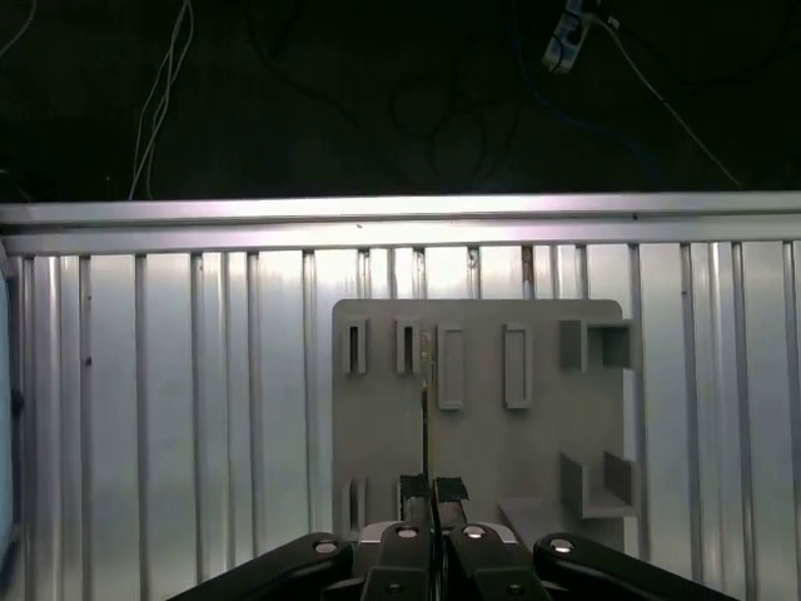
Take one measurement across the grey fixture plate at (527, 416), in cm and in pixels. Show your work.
Real span ≈ 20.6 cm
Edge pixels: (333, 424), (622, 424)
Apparent span = 622 − 333 = 289 px
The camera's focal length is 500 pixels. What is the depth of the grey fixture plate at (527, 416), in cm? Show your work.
Distance = focal length × real span / apparent span = 500 × 20.6 / 289 = 35.6 cm
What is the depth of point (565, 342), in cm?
34.1
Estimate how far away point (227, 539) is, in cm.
34.9
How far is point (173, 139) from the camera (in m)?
1.177
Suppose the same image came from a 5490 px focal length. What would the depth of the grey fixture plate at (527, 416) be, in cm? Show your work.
Distance = focal length × real span / apparent span = 5490 × 20.6 / 289 = 391.3 cm
